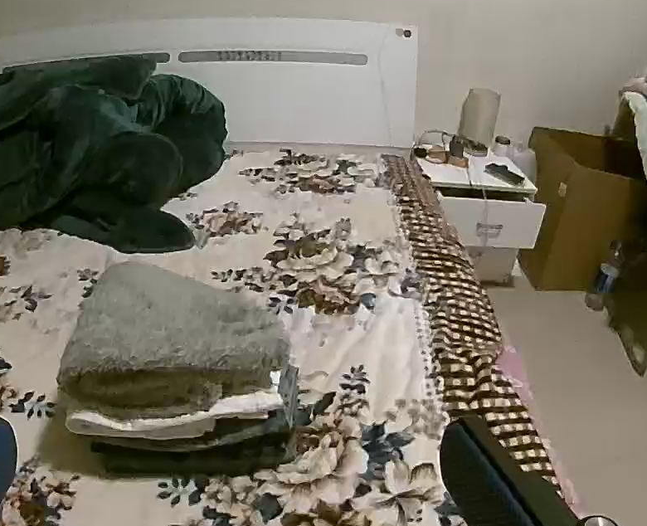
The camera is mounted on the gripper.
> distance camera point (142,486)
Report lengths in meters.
The depth is 0.68 m.
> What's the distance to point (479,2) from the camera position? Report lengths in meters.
1.70 m or so.
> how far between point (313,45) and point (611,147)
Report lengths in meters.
It comes to 1.45 m.
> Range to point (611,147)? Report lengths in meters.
2.06 m from the camera.
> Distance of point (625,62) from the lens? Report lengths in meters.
Estimated at 1.86 m.
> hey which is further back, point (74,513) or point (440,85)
It's point (440,85).
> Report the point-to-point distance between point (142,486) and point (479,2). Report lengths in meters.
About 1.89 m apart.
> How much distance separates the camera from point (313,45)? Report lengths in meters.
Roughly 1.70 m from the viewpoint.
